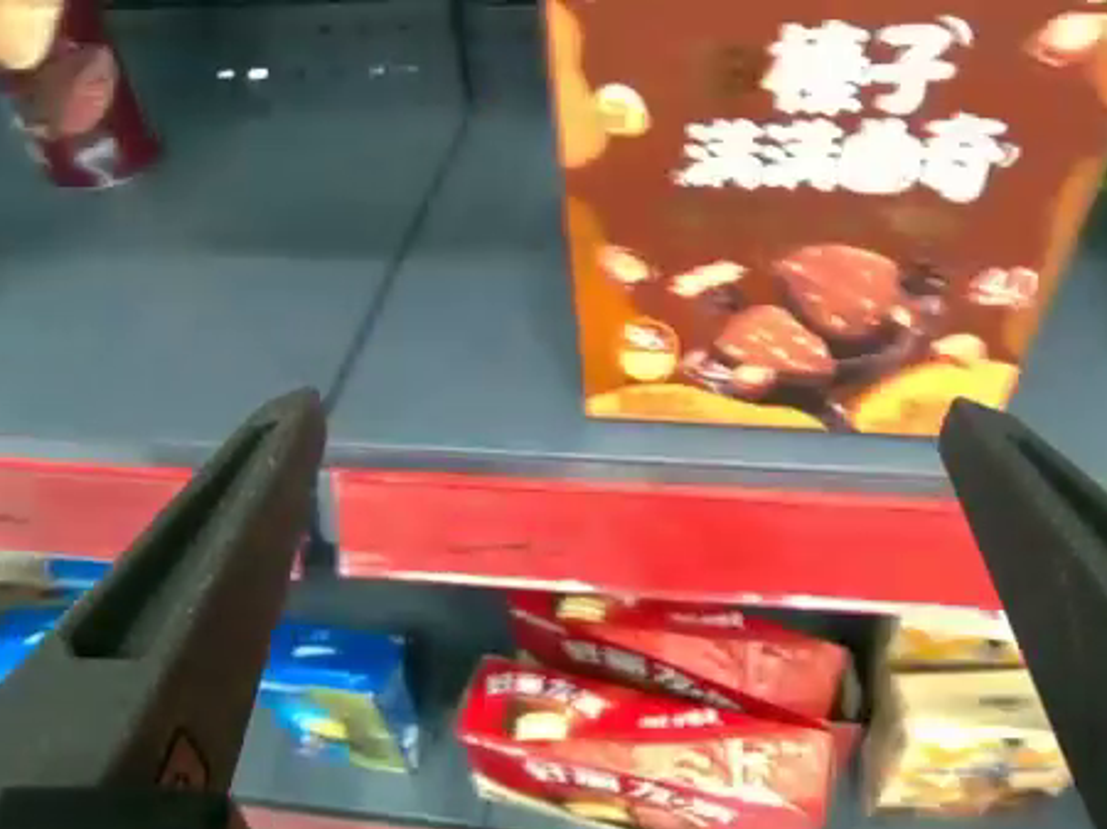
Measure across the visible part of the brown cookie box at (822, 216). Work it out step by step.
True size ≈ 14.1 cm
Opposite edges: (569, 216), (1081, 216)
Size in pixels = 1081 - 569 = 512 px
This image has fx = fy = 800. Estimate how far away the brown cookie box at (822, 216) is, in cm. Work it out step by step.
Depth = focal length · true size / size in pixels = 800 · 14.1 / 512 = 22.0 cm
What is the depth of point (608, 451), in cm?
28.7
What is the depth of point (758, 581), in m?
0.290
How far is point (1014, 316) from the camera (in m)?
0.245
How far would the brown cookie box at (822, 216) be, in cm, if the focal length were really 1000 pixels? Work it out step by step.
Depth = focal length · true size / size in pixels = 1000 · 14.1 / 512 = 27.5 cm
